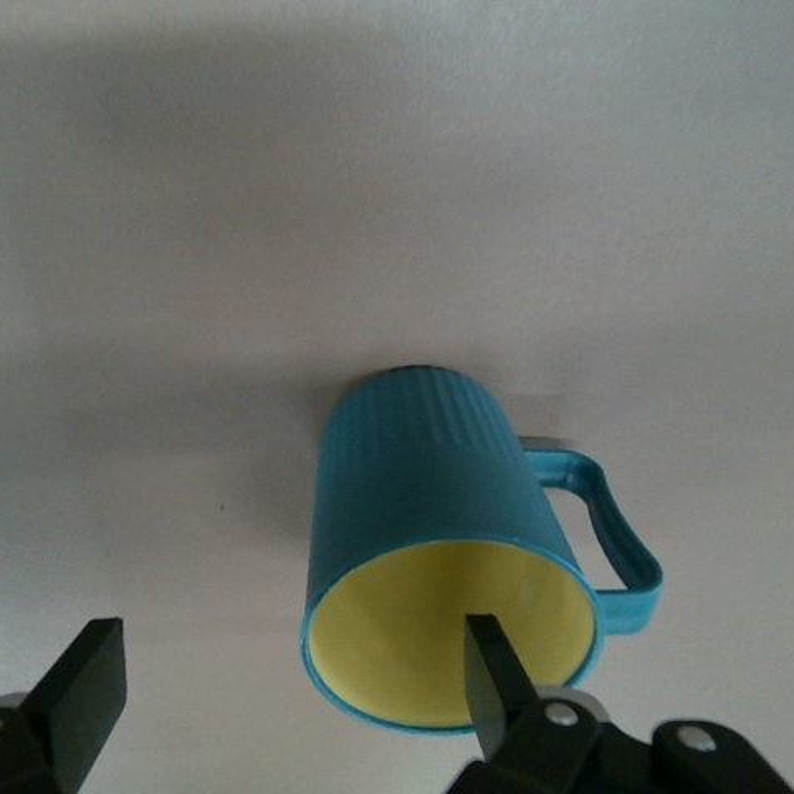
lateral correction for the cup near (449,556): Right: 55 millimeters.
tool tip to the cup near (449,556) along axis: 82 millimeters.
